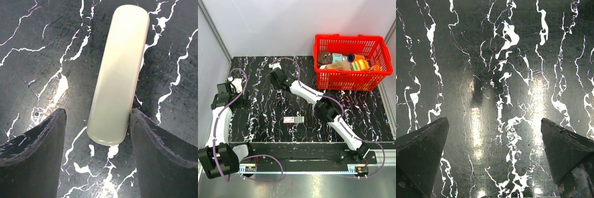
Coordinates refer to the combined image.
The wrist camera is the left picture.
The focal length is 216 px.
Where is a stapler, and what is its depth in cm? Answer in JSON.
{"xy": [120, 71], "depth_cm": 15.1}
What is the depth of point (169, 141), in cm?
8.8
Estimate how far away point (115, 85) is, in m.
0.151
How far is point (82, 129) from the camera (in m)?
0.200
